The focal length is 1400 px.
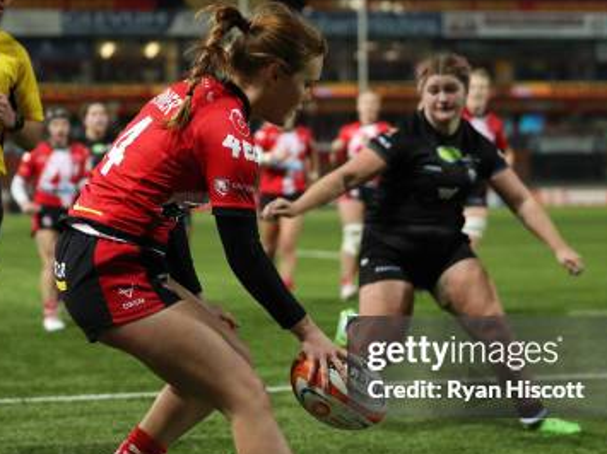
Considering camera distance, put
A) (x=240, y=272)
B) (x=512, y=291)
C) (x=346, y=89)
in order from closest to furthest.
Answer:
(x=240, y=272) < (x=512, y=291) < (x=346, y=89)

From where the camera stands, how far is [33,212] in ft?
41.7

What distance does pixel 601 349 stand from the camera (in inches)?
410

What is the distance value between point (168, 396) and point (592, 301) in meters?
10.0

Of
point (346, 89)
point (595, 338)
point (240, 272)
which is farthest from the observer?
point (346, 89)

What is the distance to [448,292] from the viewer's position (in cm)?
723

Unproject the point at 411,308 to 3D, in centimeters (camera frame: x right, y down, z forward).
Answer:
(57, 43, 739)

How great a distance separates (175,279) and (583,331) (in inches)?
295

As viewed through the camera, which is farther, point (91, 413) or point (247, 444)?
point (91, 413)

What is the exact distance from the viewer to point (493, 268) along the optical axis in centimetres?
1938

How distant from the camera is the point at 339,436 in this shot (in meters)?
6.96

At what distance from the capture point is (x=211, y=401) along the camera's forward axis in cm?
439

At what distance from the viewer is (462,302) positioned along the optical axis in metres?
7.17

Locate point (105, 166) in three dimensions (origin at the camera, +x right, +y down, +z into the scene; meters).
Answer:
(-0.64, -0.20, 4.49)

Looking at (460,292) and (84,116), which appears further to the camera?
(84,116)

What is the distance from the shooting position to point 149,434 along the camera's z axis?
190 inches

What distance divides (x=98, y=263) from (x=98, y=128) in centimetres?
846

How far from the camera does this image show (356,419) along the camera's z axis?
15.3 feet

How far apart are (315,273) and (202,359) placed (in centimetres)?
1445

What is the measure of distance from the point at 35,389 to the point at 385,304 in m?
2.63

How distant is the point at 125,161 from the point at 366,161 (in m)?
2.85

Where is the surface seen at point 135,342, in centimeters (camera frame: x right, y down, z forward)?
(-52, 36, 435)

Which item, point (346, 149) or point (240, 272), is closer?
point (240, 272)
